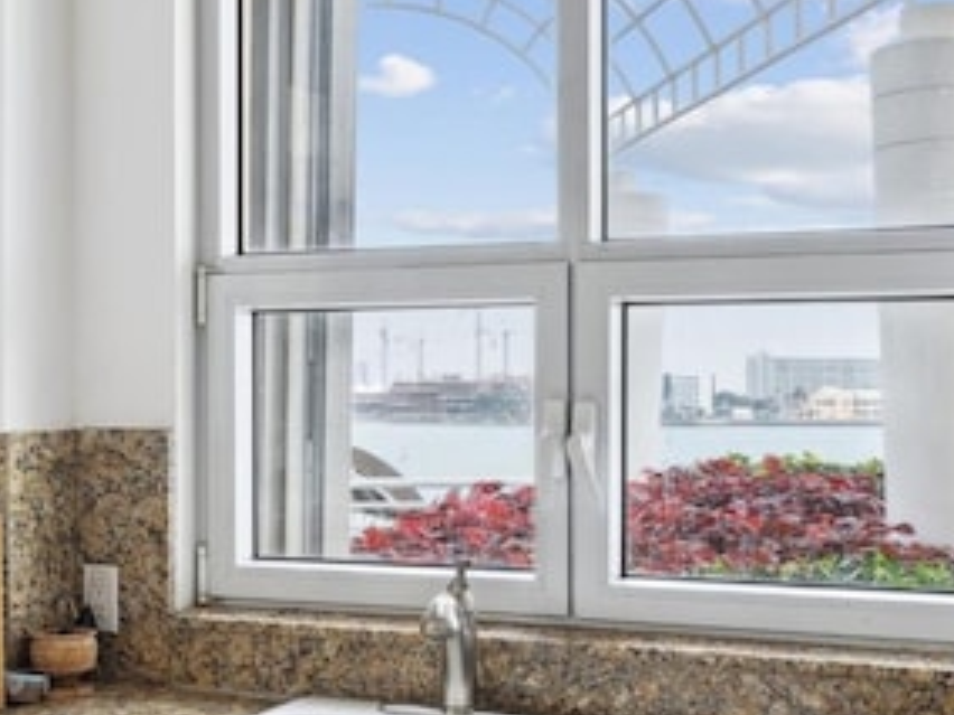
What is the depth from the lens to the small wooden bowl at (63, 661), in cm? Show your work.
Edge pixels: (27, 655), (99, 655)
Real span across the view ≈ 11.8 cm
Apparent span = 99 − 27 = 72 px
Focal length ≈ 1330 px
Distance from the camera = focal length × real span / apparent span = 1330 × 11.8 / 72 = 218.0 cm
